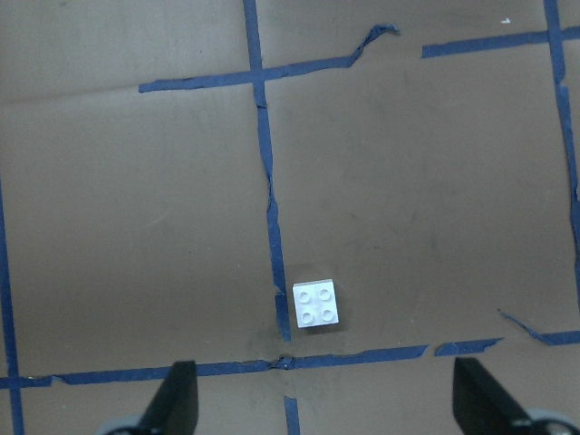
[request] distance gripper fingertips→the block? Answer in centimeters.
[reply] 16.3
